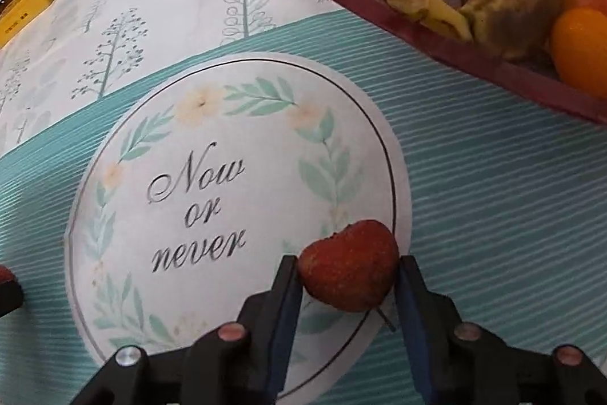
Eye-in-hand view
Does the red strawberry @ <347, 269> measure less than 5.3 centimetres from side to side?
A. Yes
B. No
A
